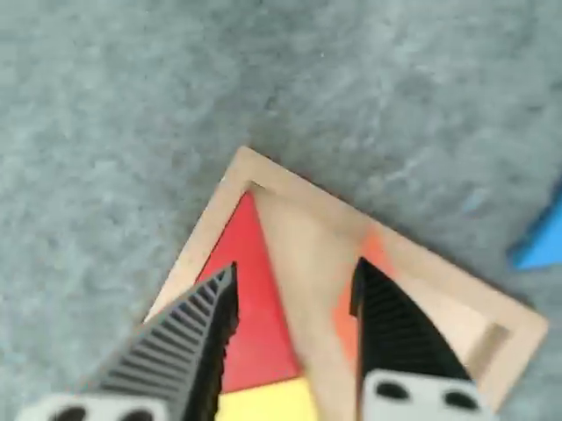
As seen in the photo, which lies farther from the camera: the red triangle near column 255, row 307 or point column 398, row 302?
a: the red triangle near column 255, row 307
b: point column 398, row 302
a: the red triangle near column 255, row 307
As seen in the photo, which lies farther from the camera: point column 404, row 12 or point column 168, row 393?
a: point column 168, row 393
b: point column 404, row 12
b: point column 404, row 12
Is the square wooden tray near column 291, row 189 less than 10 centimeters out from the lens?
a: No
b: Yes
a: No
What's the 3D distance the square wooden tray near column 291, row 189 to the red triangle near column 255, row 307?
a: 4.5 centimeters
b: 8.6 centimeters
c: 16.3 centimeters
a: 4.5 centimeters
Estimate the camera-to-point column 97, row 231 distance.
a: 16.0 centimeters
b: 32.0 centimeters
a: 16.0 centimeters
